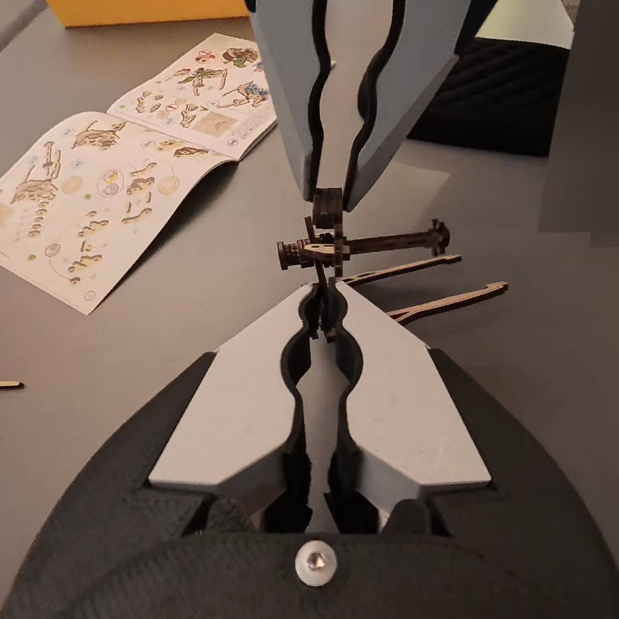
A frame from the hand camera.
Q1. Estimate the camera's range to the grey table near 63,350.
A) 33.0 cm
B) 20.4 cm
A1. B

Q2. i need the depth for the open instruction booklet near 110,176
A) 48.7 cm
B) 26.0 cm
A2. B

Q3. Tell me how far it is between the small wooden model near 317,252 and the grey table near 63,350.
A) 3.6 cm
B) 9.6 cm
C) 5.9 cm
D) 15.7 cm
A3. D

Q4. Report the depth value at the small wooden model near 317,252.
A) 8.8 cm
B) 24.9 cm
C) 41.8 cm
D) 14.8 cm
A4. D

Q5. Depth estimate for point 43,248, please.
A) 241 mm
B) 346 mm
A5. A

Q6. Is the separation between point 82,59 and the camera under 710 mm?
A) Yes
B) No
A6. A

